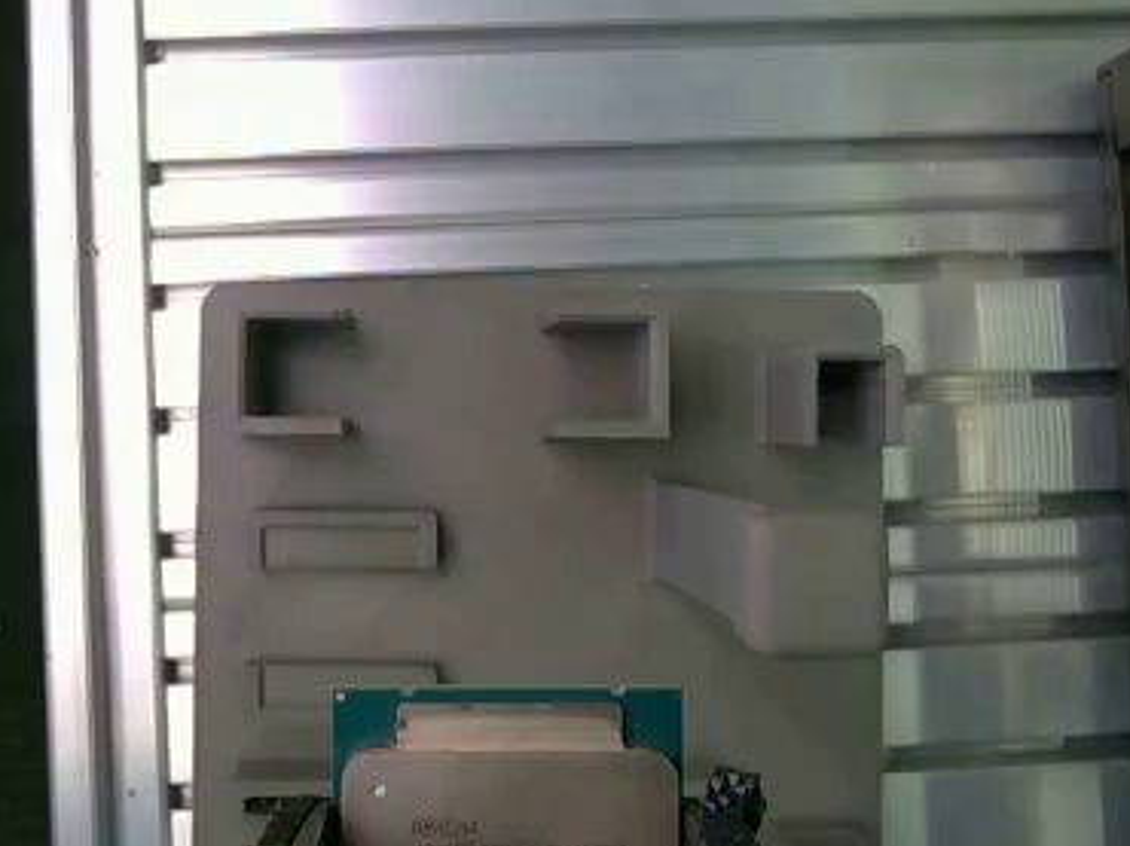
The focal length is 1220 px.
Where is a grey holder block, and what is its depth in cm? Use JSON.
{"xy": [792, 578], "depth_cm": 24.5}
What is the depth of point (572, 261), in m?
0.39
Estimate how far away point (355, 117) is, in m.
0.39
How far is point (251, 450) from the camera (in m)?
0.38
